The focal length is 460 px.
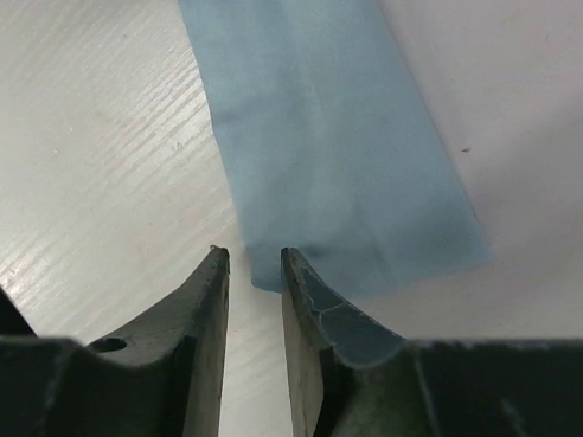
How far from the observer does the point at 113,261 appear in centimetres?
17.0

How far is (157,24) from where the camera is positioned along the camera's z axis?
0.500ft

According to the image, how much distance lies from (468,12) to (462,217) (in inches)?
2.41

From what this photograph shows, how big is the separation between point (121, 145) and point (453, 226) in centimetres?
11.6

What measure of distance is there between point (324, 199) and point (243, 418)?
0.087 m

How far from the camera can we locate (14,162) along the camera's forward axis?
17.0 centimetres

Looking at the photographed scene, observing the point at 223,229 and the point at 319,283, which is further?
the point at 223,229

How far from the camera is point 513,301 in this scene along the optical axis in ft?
0.491

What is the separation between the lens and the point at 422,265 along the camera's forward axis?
15.2 cm

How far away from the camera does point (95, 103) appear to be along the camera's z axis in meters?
0.161

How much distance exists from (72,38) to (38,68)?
18 millimetres

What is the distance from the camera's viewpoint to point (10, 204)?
174mm

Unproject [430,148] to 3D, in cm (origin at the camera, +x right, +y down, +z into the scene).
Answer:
(4.3, -2.2, 14.6)

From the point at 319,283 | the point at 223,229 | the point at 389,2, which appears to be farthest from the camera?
the point at 223,229

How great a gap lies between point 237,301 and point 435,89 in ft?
0.315

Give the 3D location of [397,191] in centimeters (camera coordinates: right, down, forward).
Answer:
(3.3, -0.9, 14.9)

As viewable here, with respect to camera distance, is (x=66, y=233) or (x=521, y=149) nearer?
(x=521, y=149)

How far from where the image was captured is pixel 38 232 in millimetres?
174

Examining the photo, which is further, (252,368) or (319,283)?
(252,368)

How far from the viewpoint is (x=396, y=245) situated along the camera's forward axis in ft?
0.500

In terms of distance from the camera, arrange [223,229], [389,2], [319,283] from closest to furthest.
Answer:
[319,283] < [389,2] < [223,229]

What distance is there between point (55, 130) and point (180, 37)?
0.196 ft

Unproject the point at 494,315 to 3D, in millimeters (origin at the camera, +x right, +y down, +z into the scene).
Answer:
(64, 31, 151)
